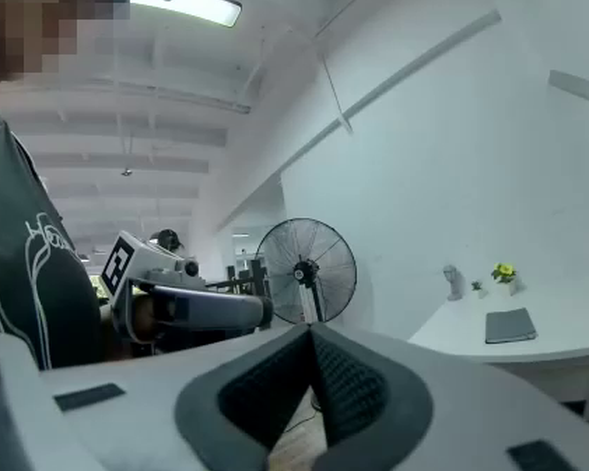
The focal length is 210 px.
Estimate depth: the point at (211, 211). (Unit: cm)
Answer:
433.9 cm
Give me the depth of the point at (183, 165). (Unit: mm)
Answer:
3936 mm
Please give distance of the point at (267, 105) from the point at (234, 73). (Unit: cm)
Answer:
62.2 cm
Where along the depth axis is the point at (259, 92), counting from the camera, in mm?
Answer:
2408 mm
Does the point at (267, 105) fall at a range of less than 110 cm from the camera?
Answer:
no
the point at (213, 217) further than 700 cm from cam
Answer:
no
